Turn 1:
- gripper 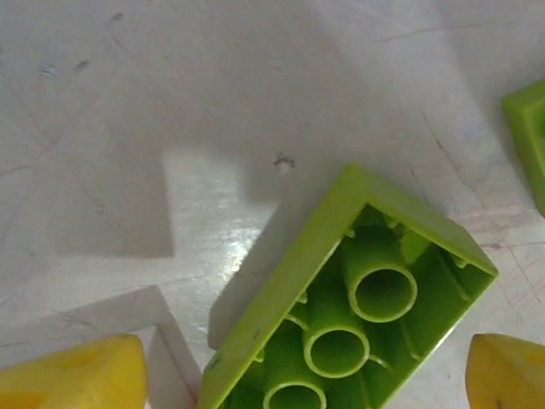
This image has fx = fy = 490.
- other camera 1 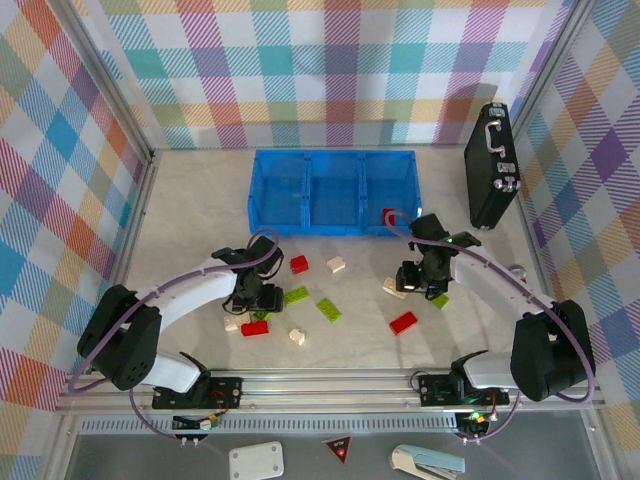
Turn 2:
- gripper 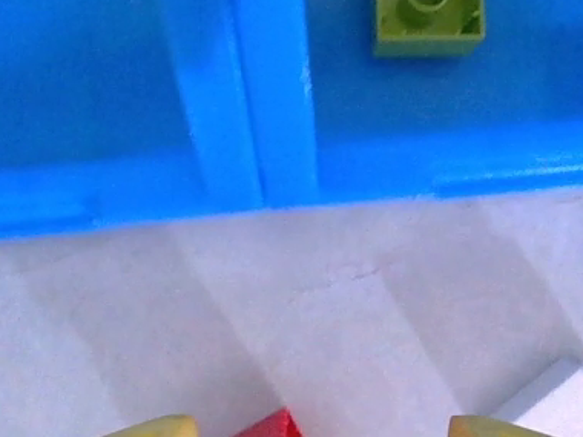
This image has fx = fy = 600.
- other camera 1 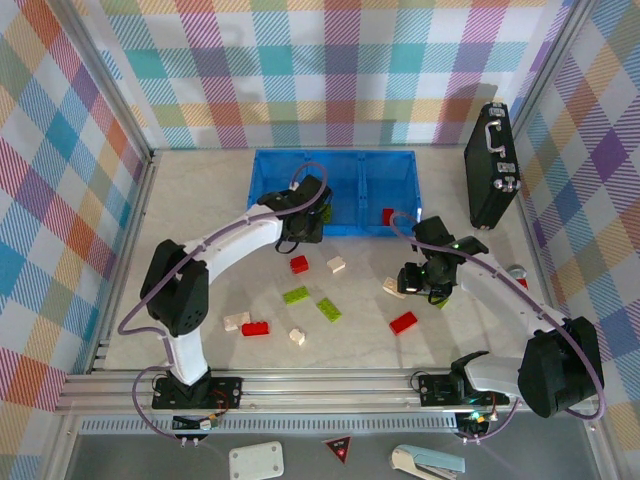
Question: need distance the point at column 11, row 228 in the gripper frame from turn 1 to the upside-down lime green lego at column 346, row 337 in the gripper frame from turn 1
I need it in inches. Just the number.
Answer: 3.1

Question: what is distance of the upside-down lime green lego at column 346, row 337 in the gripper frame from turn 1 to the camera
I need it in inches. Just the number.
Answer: 4.2

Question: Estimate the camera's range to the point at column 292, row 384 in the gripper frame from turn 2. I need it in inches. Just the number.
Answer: 7.8

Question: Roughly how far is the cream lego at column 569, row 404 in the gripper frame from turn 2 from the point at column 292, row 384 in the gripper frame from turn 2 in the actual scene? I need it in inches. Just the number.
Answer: 3.5

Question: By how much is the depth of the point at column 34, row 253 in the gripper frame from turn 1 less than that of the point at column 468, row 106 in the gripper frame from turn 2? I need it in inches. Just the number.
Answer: 3.2

